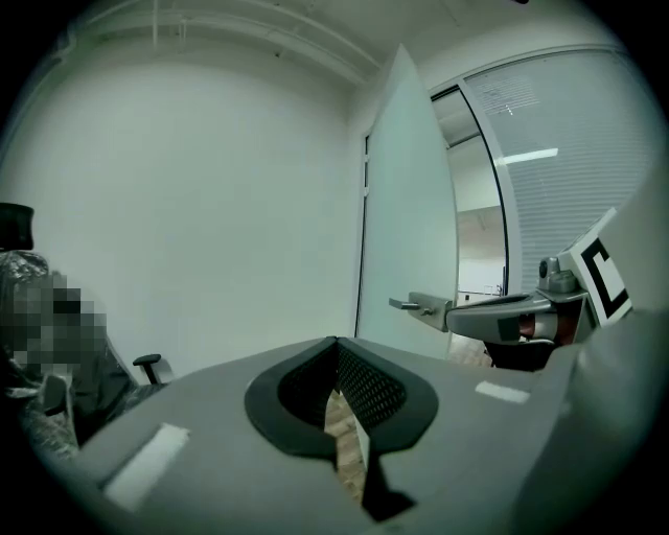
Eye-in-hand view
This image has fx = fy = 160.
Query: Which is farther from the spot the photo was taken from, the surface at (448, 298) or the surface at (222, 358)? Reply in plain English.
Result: It would be the surface at (222, 358).
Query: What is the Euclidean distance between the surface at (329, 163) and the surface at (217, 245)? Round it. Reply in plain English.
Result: That's roughly 37 inches.
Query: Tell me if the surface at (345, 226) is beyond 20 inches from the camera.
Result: yes
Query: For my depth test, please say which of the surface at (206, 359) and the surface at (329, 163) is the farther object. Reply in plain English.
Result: The surface at (329, 163) is more distant.
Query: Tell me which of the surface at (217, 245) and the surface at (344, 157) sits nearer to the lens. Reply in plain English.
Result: The surface at (217, 245) is in front.
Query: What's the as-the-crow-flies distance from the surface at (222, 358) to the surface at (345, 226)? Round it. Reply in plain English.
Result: Estimated: 47 inches.
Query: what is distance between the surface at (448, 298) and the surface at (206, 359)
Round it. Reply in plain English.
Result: That's roughly 47 inches.
